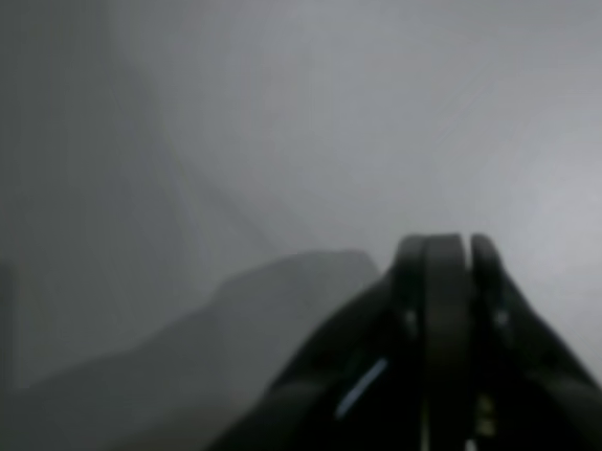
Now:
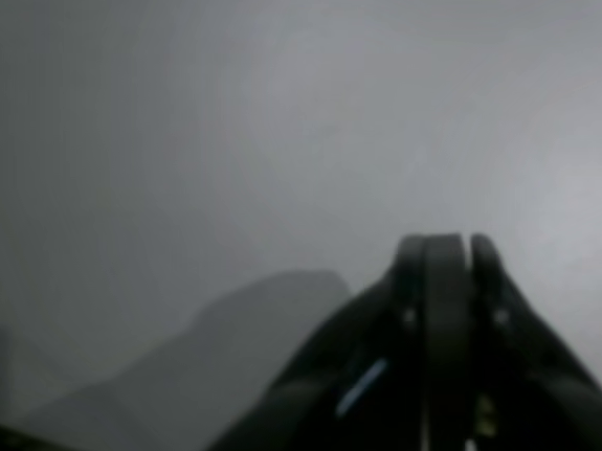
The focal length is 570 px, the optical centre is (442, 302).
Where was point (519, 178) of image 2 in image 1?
[495, 183]
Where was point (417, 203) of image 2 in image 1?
[377, 201]
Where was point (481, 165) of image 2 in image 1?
[453, 165]
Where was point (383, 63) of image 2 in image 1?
[352, 40]
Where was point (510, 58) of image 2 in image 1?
[496, 47]
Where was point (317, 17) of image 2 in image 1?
out of view
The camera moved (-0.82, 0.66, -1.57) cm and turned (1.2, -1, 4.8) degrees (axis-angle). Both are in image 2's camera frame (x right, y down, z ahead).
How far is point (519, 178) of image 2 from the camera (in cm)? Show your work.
Match in image 1: (495, 183)
Lens distortion: small
Without the rotation = (495, 183) rotated by (-1.2, 1, -4.8) degrees = (495, 191)
Parallax in x = 495 - 519 = -24 px
Pixels from centre = 495 - 442 = 53 px
Depth = (focal length * move right - pixels from centre * move ahead) / parallax = (570 * (-0.82) - 53 * (-1.57)) / (-24) = (-467.4 - (-83.21)) / (-24) = -384.19 / (-24) = 16.0 cm
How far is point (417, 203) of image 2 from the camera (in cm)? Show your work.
Match in image 1: (377, 201)
Lens distortion: small
Without the rotation = (377, 201) rotated by (-1.2, 1, -4.8) degrees = (380, 219)
Parallax in x = 380 - 417 = -37 px
Pixels from centre = 380 - 442 = -62 px
Depth = (focal length * move right - pixels from centre * move ahead) / parallax = (570 * (-0.82) - (-62) * (-1.57)) / (-37) = (-467.4 - 97.34) / (-37) = -564.74 / (-37) = 15.3 cm
